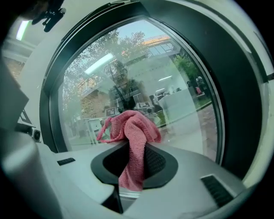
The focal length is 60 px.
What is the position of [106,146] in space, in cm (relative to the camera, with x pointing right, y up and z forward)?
(-3.8, -5.0, 7.4)

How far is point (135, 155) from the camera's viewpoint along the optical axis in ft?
0.27

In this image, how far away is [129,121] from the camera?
103 millimetres

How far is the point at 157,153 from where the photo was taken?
64mm

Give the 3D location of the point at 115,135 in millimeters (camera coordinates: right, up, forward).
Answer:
(-35, -47, 104)

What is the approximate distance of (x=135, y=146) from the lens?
0.09 m

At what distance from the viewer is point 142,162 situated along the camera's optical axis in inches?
3.22

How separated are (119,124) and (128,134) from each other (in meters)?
0.02

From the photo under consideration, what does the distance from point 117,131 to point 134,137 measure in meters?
0.03

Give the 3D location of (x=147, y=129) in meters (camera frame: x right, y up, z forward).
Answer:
(0.020, -0.033, 0.101)

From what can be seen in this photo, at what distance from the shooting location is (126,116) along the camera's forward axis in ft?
0.35

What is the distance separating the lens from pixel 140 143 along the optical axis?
90mm

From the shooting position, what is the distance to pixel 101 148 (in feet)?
0.22

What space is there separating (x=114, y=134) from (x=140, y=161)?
0.06 meters

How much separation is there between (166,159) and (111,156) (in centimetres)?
5.8

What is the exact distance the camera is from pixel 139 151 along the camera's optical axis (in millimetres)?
85

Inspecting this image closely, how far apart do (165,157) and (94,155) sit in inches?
2.83

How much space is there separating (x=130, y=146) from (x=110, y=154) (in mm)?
37
